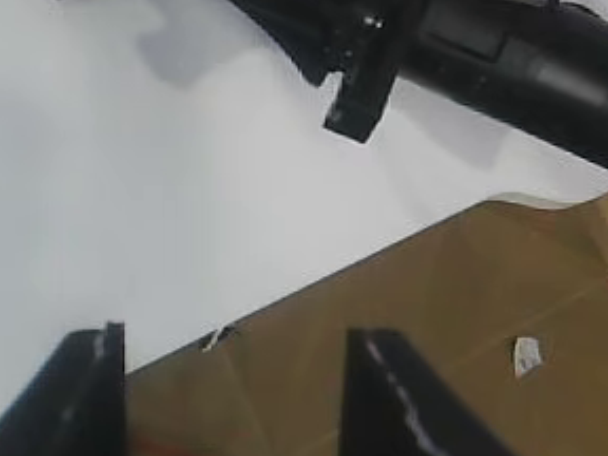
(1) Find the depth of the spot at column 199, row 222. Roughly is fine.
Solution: 48 centimeters
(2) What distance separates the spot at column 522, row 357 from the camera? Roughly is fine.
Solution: 149 centimeters
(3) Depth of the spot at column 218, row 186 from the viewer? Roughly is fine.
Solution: 49 centimeters
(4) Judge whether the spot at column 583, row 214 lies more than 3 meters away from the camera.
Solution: no
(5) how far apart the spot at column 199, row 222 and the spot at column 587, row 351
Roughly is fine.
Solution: 116 centimeters
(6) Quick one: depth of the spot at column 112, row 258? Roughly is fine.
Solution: 46 centimeters
